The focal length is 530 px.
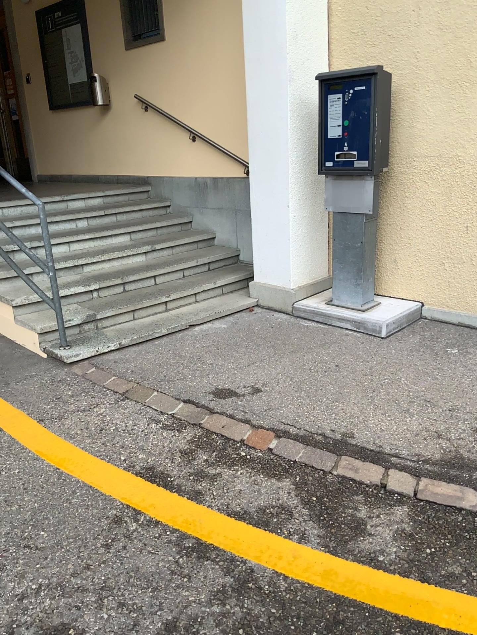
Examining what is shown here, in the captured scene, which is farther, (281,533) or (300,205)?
(300,205)

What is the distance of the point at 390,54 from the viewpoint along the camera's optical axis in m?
3.71

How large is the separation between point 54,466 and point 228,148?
334 cm

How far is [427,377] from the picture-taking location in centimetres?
316

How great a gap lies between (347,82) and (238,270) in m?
1.92

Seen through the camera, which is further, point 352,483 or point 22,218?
point 22,218

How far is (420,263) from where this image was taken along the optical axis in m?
3.98

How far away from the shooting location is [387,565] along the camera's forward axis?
189 cm

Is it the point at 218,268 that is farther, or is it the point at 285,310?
the point at 218,268

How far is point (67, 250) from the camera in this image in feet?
15.1

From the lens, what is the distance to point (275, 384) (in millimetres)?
3170

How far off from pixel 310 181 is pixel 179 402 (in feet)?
7.30

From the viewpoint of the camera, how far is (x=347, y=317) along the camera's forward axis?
399 centimetres

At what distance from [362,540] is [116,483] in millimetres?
1085

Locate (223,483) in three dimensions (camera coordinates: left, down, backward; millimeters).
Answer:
(62, 774, -2354)

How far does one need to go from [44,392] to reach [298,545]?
1916 millimetres

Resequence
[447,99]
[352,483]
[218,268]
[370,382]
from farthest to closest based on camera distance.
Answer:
1. [218,268]
2. [447,99]
3. [370,382]
4. [352,483]

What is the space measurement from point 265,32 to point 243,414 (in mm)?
2736

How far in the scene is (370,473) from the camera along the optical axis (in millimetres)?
2354

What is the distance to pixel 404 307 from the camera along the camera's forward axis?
402cm

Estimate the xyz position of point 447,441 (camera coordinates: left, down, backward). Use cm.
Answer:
(-99, 62, -250)

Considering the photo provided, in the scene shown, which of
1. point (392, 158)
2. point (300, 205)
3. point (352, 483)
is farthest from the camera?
point (300, 205)

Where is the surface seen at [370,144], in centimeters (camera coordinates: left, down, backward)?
(-89, -111, -352)
